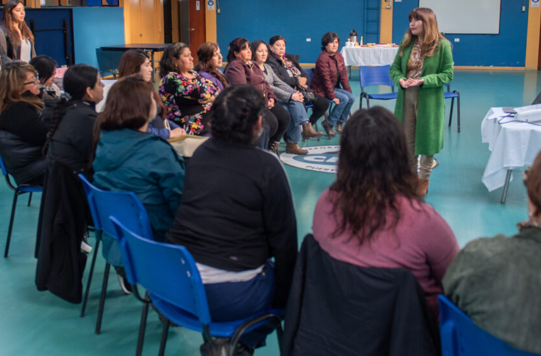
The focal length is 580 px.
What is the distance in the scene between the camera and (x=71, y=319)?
8.95 feet

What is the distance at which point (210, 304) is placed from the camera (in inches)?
72.7

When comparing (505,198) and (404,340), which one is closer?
(404,340)

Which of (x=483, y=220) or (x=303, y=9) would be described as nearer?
(x=483, y=220)

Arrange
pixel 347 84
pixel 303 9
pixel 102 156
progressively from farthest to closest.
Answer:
pixel 303 9 > pixel 347 84 > pixel 102 156

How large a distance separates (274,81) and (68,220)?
145 inches

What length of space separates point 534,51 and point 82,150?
1495 cm

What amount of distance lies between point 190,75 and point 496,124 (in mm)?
2373

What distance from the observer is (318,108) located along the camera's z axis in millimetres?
6641

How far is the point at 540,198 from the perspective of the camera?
128 centimetres

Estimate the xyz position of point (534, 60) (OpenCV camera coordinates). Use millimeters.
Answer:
(6975, -3114, 15176)

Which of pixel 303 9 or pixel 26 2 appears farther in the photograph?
pixel 303 9

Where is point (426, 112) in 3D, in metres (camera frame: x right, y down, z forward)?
(1.14, -0.48, 4.21)

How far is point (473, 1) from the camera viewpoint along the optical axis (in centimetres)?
1528

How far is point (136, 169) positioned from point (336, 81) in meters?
5.10

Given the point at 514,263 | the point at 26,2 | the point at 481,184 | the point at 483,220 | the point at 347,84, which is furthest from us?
the point at 26,2

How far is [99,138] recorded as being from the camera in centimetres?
252

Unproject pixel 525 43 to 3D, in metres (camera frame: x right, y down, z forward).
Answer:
(6.75, -3.56, 15.21)

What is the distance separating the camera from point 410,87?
4251 mm

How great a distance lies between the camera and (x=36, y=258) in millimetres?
3101

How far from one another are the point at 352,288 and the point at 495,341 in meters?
0.38

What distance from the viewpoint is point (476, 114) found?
323 inches

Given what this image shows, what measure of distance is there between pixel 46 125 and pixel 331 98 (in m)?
4.04
